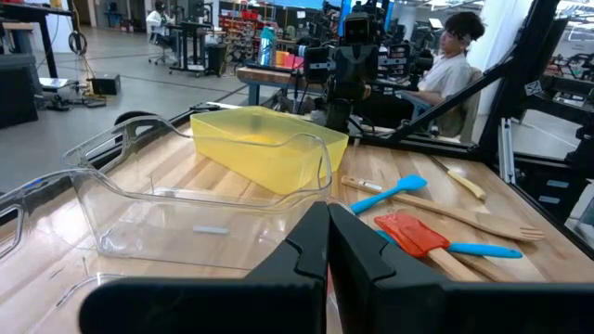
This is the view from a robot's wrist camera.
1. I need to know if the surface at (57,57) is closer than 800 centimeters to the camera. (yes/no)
yes
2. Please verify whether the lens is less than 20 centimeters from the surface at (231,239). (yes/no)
no
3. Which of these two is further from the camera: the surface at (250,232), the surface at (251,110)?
surface at (251,110)
